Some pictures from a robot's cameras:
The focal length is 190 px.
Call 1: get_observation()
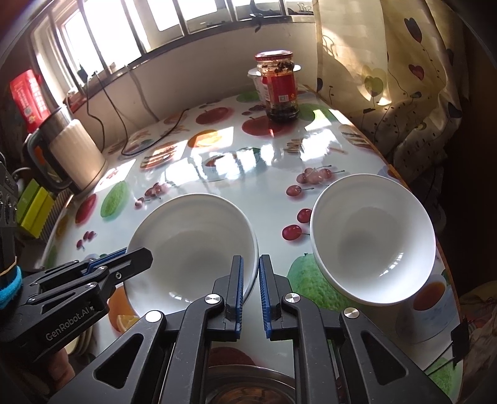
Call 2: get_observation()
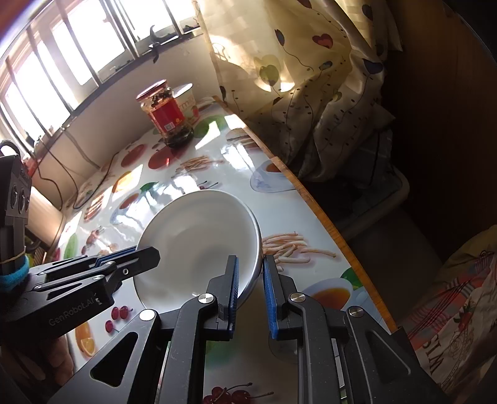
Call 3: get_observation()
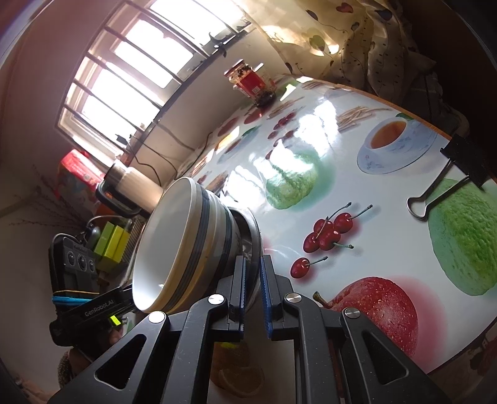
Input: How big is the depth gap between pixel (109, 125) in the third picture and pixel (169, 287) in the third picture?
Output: approximately 0.557 meters
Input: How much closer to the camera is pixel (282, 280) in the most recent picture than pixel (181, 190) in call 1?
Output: 0.182 meters
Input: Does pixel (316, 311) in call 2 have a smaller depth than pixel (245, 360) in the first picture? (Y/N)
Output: Y
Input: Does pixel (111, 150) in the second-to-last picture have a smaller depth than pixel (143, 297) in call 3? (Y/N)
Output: N
